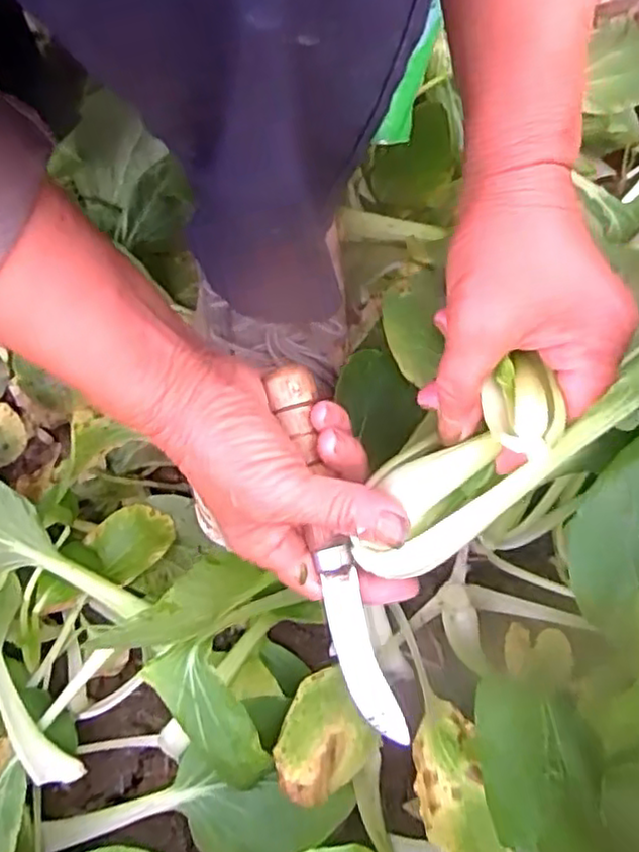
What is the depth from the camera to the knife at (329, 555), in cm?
31.2
